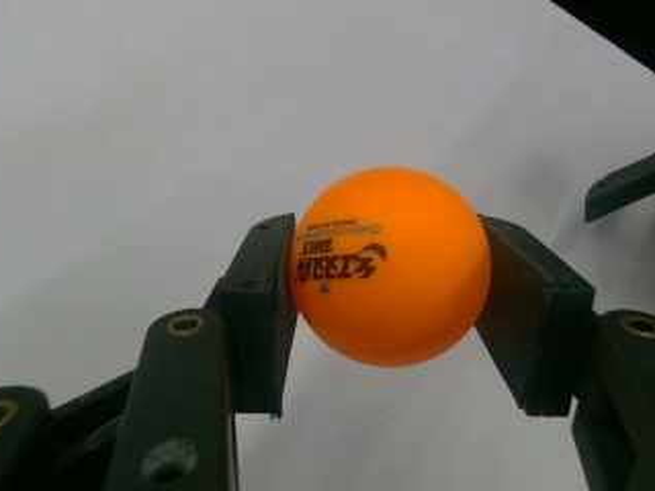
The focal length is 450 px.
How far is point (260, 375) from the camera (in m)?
0.08
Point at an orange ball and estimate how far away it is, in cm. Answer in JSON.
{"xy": [389, 256], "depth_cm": 7.8}
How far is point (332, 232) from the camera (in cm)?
8.2
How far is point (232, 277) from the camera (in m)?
0.08
